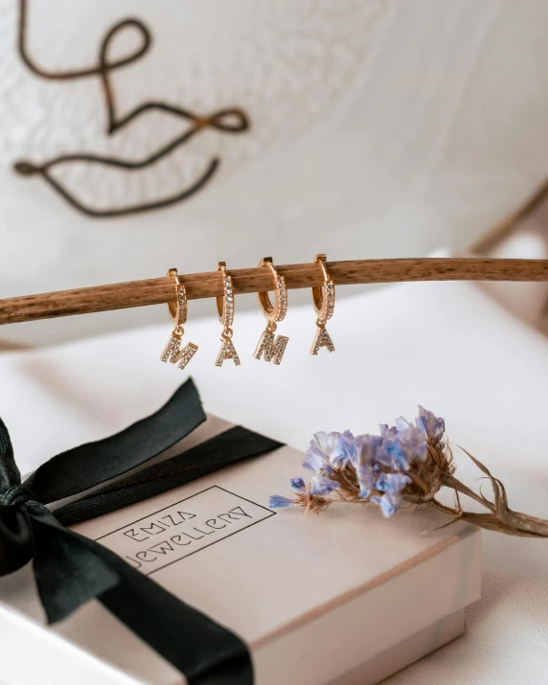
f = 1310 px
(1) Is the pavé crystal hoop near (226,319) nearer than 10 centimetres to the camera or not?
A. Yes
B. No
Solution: B
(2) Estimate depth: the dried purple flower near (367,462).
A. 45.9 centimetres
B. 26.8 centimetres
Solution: B
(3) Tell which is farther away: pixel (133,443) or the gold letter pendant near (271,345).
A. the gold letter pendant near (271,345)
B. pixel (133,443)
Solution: B
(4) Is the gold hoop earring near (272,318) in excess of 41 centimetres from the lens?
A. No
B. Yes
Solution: A
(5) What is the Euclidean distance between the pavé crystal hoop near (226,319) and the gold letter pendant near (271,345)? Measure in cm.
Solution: 1.1 centimetres
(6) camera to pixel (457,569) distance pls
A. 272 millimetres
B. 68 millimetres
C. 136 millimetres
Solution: A
